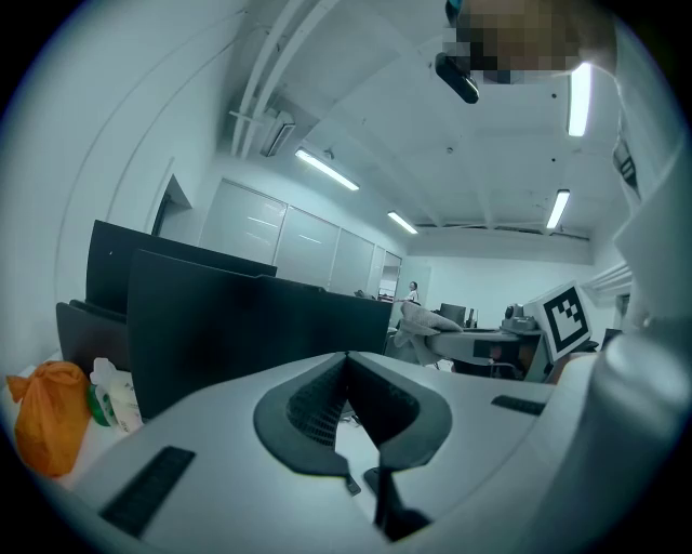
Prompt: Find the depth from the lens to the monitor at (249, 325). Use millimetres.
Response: 243 millimetres.

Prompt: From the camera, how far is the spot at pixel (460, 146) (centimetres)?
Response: 174.7 centimetres.

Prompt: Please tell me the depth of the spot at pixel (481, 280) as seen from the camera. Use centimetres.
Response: 360.8 centimetres.

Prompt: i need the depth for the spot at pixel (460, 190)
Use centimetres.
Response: 290.9 centimetres.

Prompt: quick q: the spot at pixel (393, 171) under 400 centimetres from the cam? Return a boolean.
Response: True

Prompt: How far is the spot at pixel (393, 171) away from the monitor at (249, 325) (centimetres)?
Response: 341.8 centimetres.

